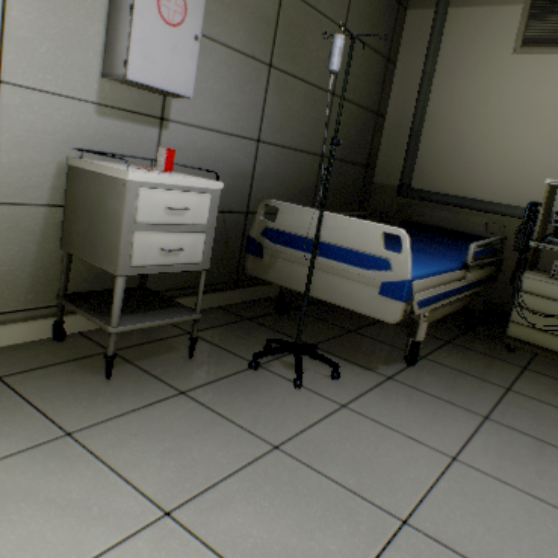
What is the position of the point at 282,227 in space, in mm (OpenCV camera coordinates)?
(20, -303, 2773)

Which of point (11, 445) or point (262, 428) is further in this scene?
point (262, 428)

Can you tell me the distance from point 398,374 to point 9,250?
200cm

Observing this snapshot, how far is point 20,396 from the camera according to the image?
1.84 meters

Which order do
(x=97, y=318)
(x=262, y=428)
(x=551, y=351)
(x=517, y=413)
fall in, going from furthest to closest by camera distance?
(x=551, y=351) → (x=517, y=413) → (x=97, y=318) → (x=262, y=428)

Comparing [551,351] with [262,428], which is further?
[551,351]

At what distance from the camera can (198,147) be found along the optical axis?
281cm

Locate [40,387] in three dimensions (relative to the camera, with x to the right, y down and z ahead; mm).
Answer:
(-922, 415, 1925)

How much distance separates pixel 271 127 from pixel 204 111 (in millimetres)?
631

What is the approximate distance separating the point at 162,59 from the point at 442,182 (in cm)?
288

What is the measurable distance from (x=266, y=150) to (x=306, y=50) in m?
0.78

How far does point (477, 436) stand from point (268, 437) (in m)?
0.94

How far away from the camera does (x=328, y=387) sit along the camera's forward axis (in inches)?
92.3

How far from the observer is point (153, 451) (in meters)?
1.65

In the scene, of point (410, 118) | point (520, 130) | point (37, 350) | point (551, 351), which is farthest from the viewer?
point (410, 118)

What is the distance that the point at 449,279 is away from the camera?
2932 mm

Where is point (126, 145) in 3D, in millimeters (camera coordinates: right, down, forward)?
(-771, -679, 2437)

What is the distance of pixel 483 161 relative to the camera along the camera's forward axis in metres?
4.06

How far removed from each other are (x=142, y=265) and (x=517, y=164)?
3.28m

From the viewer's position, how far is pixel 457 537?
1480 mm

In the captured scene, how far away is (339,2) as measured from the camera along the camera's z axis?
137 inches

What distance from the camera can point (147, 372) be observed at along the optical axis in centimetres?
219

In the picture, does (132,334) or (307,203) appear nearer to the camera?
(132,334)
